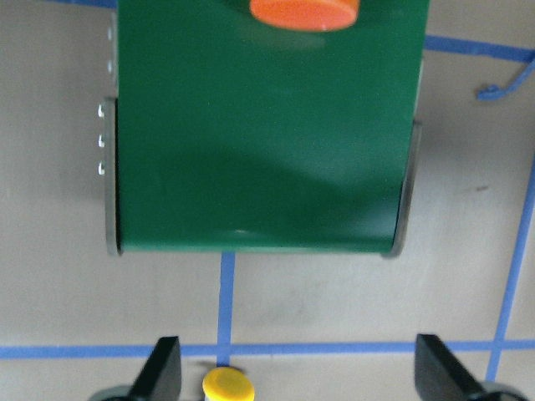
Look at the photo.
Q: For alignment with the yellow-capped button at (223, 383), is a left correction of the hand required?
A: yep
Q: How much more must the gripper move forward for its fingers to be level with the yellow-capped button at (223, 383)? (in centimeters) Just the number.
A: 11.7
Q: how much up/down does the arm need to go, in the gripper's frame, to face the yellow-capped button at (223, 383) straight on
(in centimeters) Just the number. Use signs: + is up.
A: -9.0
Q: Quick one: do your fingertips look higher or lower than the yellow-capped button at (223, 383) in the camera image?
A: higher
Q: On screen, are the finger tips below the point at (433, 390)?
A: nope
